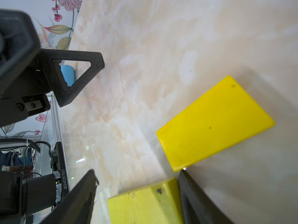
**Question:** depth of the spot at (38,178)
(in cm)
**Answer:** Approx. 24.2 cm

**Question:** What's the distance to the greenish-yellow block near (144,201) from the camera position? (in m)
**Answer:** Approx. 0.103 m

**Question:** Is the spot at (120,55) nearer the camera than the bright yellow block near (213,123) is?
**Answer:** Nope

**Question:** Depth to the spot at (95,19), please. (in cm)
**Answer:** Approx. 22.4 cm

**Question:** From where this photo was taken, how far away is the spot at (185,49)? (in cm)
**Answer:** Approx. 10.3 cm

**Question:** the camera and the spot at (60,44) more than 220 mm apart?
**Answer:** Yep

